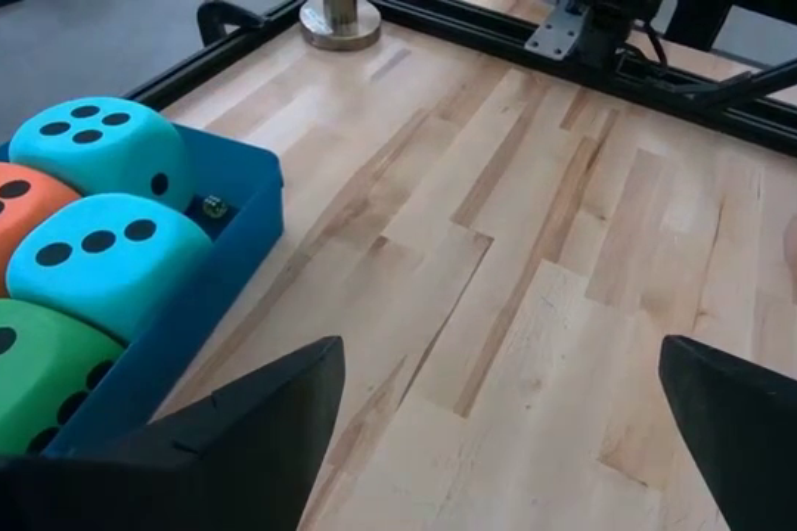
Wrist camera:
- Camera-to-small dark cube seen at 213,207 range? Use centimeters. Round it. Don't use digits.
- thirty-nine centimetres
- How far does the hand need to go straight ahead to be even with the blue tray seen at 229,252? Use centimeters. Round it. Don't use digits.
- twenty-one centimetres
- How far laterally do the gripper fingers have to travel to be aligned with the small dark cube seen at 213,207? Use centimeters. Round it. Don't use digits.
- left twenty-two centimetres
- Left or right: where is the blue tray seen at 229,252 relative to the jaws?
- left
